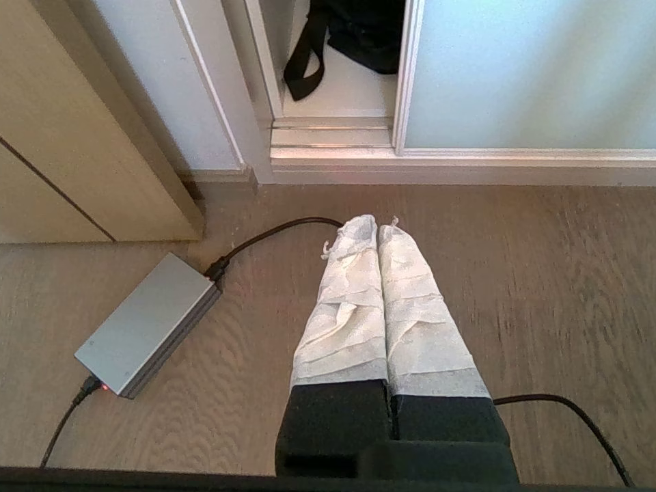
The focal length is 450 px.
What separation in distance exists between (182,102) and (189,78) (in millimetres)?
47

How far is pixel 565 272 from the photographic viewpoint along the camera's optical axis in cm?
75.8

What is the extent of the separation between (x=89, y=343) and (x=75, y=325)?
9.6cm

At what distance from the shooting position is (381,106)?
84.1 centimetres

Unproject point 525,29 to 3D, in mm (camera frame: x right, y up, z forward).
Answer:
(247, 271, 552)

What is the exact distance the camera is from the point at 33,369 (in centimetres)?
73.8

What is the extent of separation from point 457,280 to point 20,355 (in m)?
0.757

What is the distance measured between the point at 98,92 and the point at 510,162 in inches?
25.66

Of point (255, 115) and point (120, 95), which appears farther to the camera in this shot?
point (255, 115)

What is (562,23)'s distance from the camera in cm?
54.4

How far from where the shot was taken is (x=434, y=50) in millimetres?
589

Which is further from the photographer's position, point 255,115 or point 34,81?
point 255,115

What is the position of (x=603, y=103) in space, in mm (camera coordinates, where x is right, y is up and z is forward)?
(415, 215, 663)

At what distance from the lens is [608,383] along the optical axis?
2.221 feet

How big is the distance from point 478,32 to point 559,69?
0.456 feet

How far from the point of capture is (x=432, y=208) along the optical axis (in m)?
0.826

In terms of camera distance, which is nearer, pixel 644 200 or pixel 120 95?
pixel 120 95

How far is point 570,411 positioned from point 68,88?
0.788 meters

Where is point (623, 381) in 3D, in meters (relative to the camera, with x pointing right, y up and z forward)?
(0.459, -0.211, 0.677)

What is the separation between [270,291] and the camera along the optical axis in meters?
0.772

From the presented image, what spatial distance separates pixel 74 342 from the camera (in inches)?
29.62
